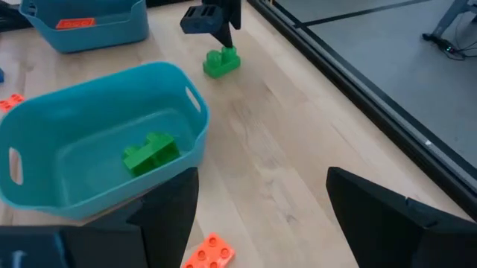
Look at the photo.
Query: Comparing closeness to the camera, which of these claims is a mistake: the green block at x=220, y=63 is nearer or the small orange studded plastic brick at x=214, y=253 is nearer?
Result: the green block is nearer
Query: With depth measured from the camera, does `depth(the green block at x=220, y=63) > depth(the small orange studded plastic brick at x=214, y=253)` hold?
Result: yes
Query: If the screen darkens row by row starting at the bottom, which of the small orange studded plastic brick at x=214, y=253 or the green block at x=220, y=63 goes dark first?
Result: the small orange studded plastic brick
